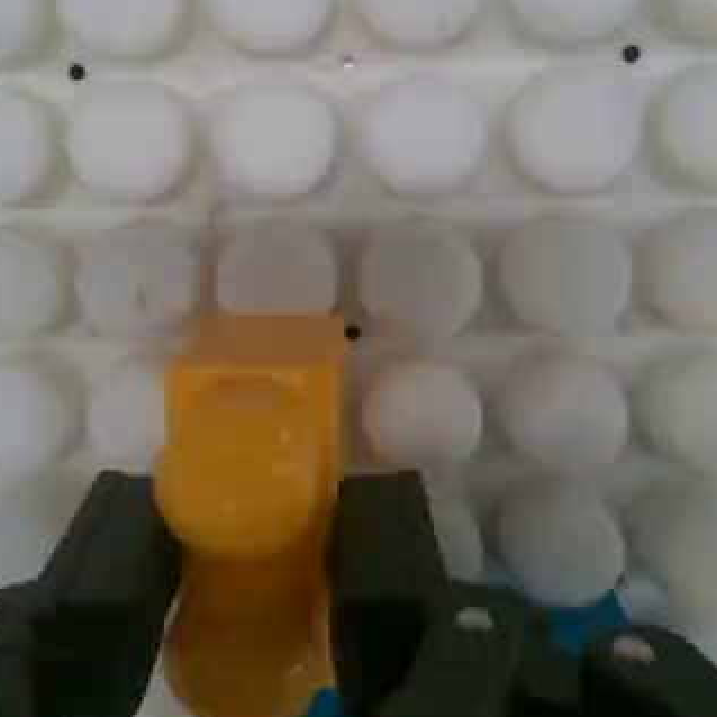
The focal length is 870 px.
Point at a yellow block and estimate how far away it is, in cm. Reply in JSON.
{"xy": [246, 533], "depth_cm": 12.0}
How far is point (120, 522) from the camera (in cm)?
12.3
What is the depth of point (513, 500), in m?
0.20
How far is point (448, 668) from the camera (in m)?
0.09
